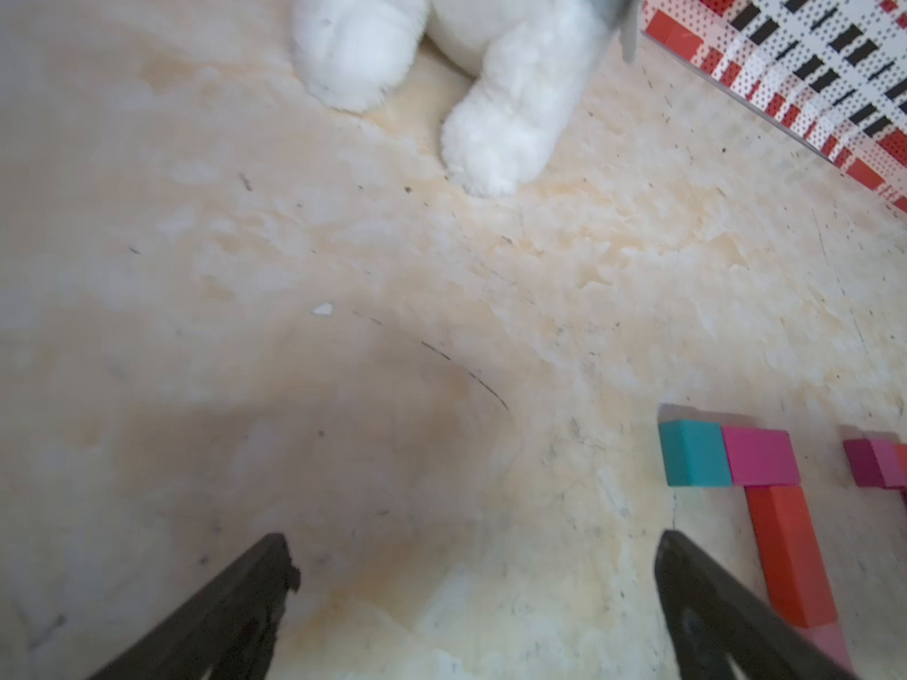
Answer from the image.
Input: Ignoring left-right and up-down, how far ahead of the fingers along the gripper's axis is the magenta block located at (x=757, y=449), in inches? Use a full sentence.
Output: The approach-axis offset between the TCP and the magenta block located at (x=757, y=449) is 3.8 inches.
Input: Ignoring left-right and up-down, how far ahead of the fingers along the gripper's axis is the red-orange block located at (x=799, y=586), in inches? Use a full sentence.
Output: The approach-axis offset between the TCP and the red-orange block located at (x=799, y=586) is 2.1 inches.
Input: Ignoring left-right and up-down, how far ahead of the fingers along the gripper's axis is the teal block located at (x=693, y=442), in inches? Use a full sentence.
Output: The approach-axis offset between the TCP and the teal block located at (x=693, y=442) is 3.3 inches.
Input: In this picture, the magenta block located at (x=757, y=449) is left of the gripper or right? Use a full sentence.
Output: Aligning the TCP with the magenta block located at (x=757, y=449) requires a shift to the right.
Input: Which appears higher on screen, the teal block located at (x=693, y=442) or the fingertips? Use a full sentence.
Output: The teal block located at (x=693, y=442) is higher in the image.
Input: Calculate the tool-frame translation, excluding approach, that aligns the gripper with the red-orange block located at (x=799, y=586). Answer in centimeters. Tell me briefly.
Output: Move the gripper 16.3 centimeters right and 10.1 centimeters down.
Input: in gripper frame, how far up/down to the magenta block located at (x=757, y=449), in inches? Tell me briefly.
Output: It's 2.3 inches down in the gripper's frame.
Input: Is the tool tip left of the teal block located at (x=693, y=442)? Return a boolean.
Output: true
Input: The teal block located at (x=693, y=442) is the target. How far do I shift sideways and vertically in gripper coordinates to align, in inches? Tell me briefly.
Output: The gripper should go 4.3 inches right and 1.6 inches down.
